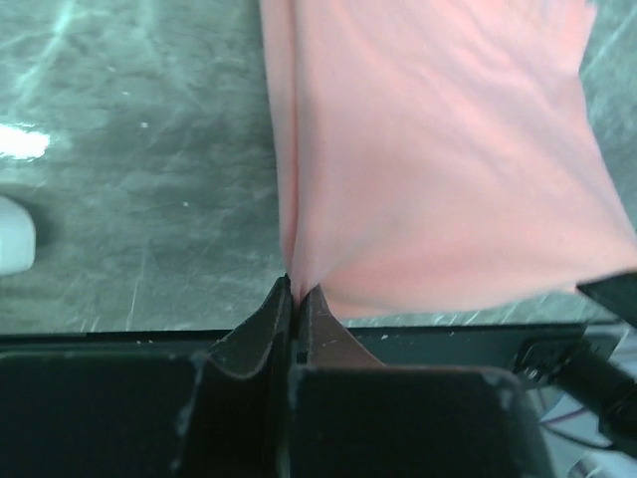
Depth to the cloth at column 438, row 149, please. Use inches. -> 9.0
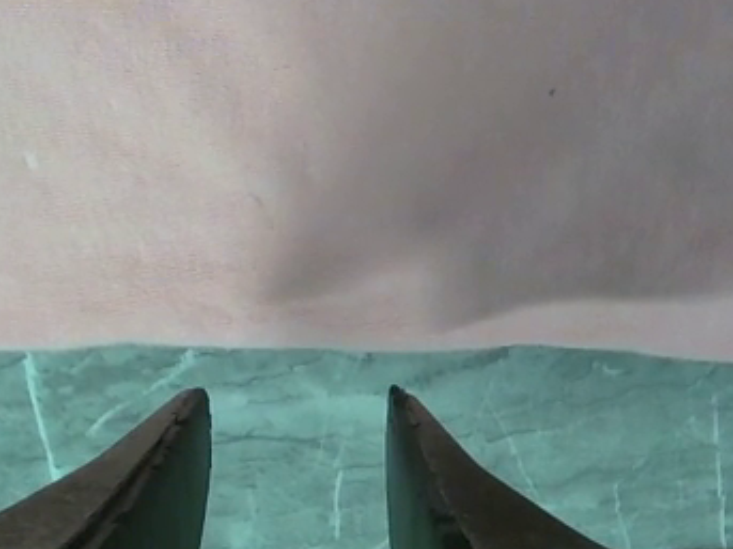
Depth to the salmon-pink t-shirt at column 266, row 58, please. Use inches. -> 5.2
